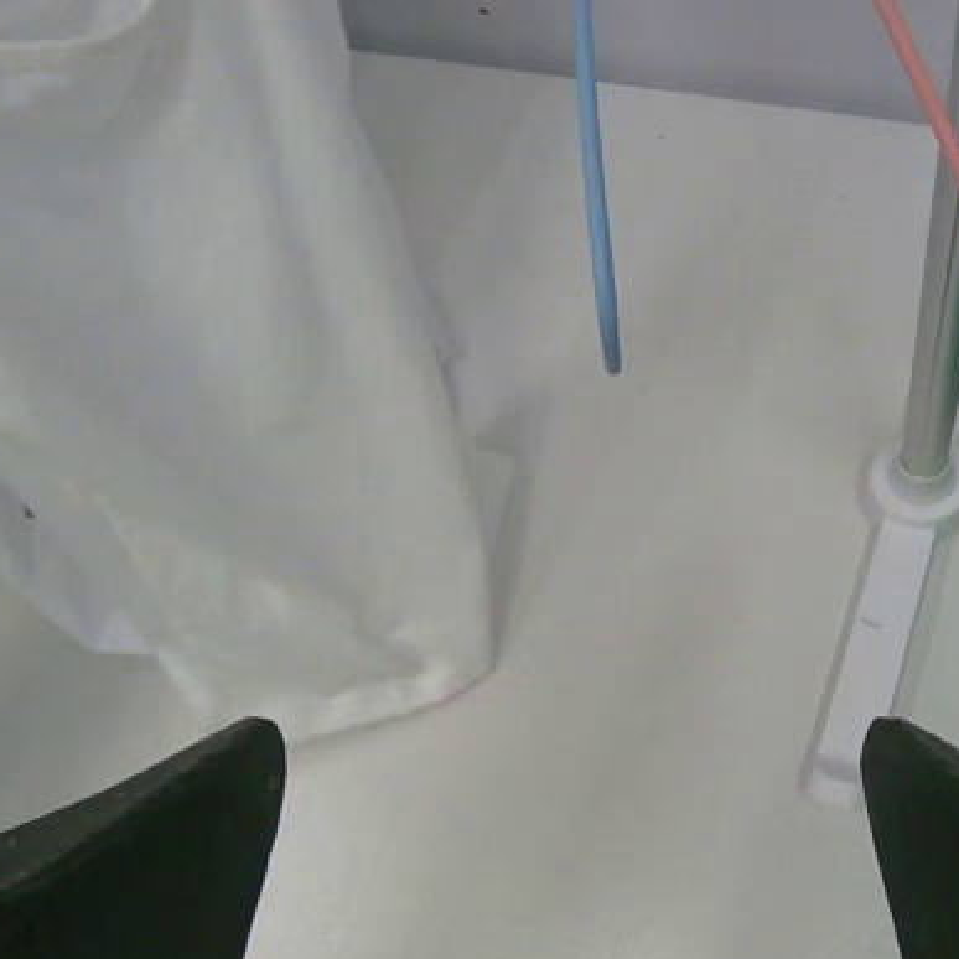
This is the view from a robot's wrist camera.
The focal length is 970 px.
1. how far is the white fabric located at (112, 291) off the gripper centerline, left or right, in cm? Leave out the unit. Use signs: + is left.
17.4
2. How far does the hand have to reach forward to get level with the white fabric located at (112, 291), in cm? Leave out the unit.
23.8
